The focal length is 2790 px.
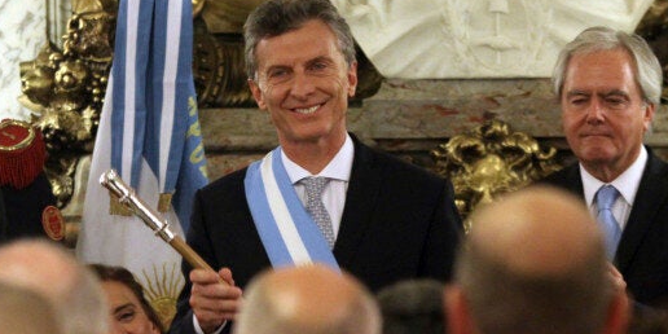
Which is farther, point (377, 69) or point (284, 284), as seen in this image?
point (377, 69)

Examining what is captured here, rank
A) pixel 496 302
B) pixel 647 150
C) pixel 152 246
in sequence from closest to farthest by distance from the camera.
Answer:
1. pixel 496 302
2. pixel 647 150
3. pixel 152 246

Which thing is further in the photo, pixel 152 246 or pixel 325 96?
pixel 152 246

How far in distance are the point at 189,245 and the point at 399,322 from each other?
244 cm

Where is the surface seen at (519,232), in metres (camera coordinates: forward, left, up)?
(2.92, -0.19, -0.07)

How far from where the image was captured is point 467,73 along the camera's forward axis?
962cm

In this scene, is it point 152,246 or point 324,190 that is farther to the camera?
point 152,246

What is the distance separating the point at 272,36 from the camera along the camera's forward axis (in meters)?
5.97

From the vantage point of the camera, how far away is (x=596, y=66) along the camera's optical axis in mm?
6502

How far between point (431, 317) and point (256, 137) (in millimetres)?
6331

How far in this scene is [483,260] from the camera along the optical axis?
2947 millimetres

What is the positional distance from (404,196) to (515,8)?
148 inches

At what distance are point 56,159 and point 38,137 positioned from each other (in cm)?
190

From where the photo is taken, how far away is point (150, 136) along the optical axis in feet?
29.1

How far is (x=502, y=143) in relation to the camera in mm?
9416

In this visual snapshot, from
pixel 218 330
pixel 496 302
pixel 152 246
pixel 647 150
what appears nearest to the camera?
pixel 496 302

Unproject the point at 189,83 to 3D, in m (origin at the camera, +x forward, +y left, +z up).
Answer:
(8.91, 0.46, 0.27)

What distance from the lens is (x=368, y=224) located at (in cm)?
579

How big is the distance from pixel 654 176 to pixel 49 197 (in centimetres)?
217

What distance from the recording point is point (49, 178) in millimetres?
9631

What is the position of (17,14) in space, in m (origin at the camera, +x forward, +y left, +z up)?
(9.99, 1.13, 0.55)

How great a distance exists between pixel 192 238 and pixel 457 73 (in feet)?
12.4

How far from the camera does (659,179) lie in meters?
6.31
